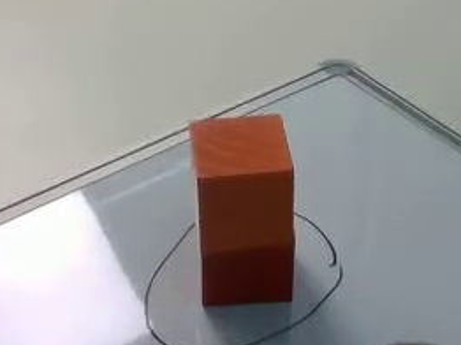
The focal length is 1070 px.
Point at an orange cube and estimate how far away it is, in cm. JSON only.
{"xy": [240, 155], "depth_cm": 54.4}
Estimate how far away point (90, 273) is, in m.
0.612
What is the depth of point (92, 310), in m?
0.588
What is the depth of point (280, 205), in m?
0.550
